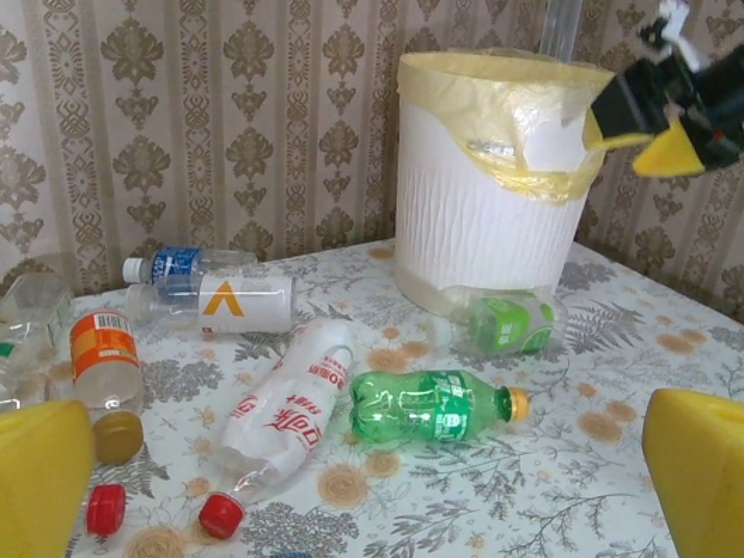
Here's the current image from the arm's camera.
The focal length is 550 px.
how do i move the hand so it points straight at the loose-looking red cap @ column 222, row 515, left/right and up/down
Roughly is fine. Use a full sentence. Pointing the fingers straight at the loose-looking red cap @ column 222, row 515 calls for a shift of 10 centimeters to the left and 28 centimeters down.
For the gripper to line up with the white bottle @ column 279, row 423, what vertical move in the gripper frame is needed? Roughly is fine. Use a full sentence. In the end effector frame, the vertical misalignment between the approach axis and the white bottle @ column 279, row 423 is 28 centimeters down.
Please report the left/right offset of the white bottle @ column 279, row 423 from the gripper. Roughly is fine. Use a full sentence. The side-to-side move that centers the gripper on the white bottle @ column 279, row 423 is 6 centimeters to the left.
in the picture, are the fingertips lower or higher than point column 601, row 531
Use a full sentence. In the picture, the fingertips appear higher than point column 601, row 531.
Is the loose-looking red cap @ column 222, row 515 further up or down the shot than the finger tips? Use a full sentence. The loose-looking red cap @ column 222, row 515 is further down in the shot.
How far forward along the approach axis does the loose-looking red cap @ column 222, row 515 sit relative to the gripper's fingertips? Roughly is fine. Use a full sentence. The forward distance from the fingertips along the approach axis to the loose-looking red cap @ column 222, row 515 is 19 centimeters.
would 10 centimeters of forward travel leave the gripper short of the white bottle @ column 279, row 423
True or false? True.
